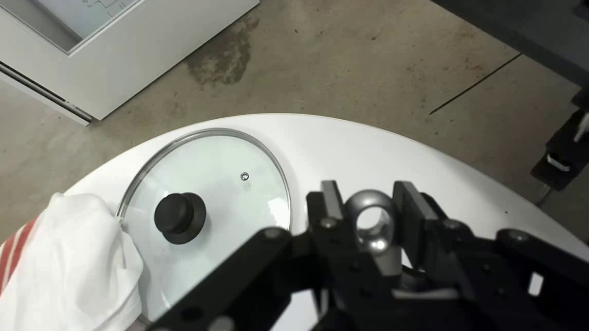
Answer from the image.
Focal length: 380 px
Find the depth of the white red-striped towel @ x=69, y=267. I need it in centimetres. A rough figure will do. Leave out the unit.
42
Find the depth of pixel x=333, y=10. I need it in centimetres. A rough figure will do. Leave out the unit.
157
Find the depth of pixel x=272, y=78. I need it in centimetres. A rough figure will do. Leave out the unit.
155
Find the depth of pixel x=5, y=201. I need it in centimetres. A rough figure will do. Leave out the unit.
191
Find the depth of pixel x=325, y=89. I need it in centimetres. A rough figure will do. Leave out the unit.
143
